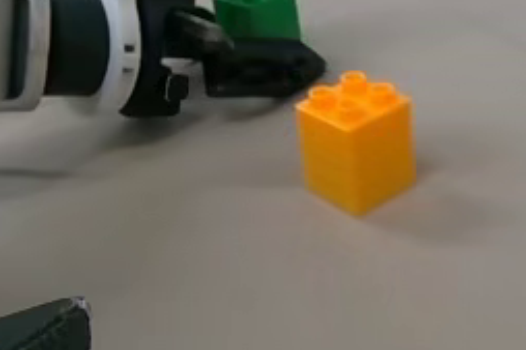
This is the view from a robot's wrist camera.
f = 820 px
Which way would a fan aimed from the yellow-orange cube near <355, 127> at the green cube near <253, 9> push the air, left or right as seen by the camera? Left
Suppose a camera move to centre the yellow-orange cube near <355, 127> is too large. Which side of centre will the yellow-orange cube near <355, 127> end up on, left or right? Left
